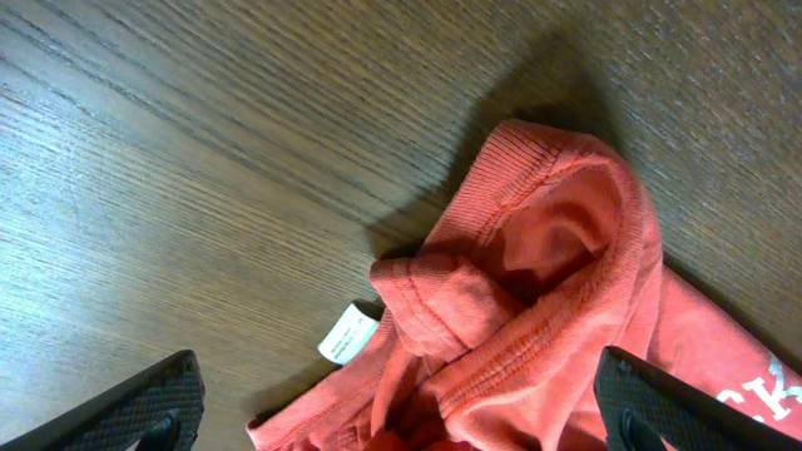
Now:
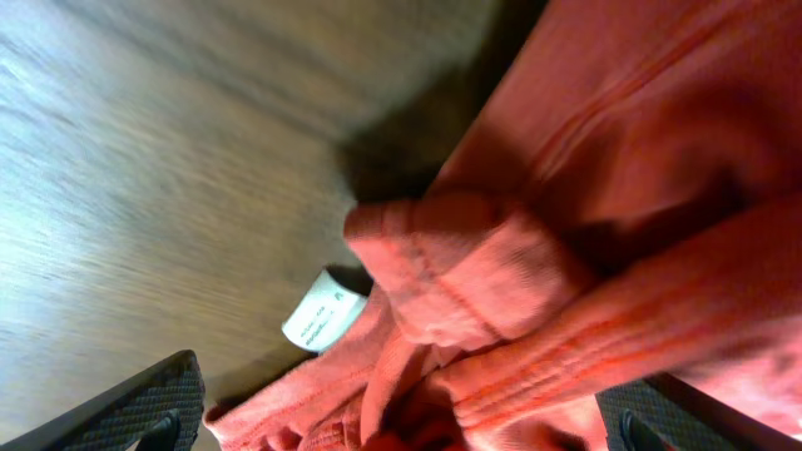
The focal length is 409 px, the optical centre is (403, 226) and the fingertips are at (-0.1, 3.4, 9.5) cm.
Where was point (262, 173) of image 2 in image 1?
[321, 241]
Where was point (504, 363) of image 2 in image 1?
[469, 364]
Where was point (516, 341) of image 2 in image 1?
[475, 349]
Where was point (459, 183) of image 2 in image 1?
[434, 248]
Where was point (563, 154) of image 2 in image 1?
[491, 233]
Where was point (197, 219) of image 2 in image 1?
[277, 268]
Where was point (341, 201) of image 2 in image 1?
[367, 258]
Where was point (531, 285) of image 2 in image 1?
[478, 307]
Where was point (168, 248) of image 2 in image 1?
[254, 287]
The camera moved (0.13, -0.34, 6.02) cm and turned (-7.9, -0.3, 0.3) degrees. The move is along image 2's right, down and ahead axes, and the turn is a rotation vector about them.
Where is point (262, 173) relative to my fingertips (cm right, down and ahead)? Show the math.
In image 1: (321, 241)
Lens distortion: small
Corrected for the turn = (321, 241) rotated by (7.9, 0.3, -0.3) degrees = (323, 185)
Disparity in x = 323 − 262 = 61 px
Pixels from centre = 323 − 403 = -80 px
Depth = (focal length × move right − pixels from centre × move ahead) / disparity = (409 × 0.13 − (-80) × 6.02) / 61 = (53.17 − (-481.6)) / 61 = 534.77 / 61 = 8.8 cm
Right of the camera = (x − centre x) × depth / focal length = (262 − 403) × 8.8 / 409 = -3.0 cm
Down from the camera = (y − centre y) × depth / focal length = (173 − 226) × 8.8 / 409 = -1.1 cm
Offset = (right, down, depth) − fingertips = (-3.0, -1.1, 8.8) − (-0.1, 3.4, 9.5) = (-2.9, -4.5, -0.7) cm
Is that point where the fingertips would close? no
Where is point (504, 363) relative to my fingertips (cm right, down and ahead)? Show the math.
In image 1: (469, 364)
Lens distortion: small
Corrected for the turn = (469, 364) rotated by (7.9, 0.3, -0.3) degrees = (469, 303)
Disparity in y = 303 − 363 = -60 px
Pixels from centre = 303 − 226 = 77 px
Depth = (focal length × move down − pixels from centre × move ahead) / disparity = (409 × (-0.34) − 77 × 6.02) / (-60) = (-139.06 − 463.54) / (-60) = -602.6 / (-60) = 10.0 cm
Right of the camera = (x − centre x) × depth / focal length = (504 − 403) × 10.0 / 409 = 2.5 cm
Down from the camera = (y − centre y) × depth / focal length = (363 − 226) × 10.0 / 409 = 3.3 cm
Offset = (right, down, depth) − fingertips = (2.5, 3.3, 10.0) − (-0.1, 3.4, 9.5) = (2.6, -0.1, 0.5) cm
Is that point where the fingertips would close? maybe
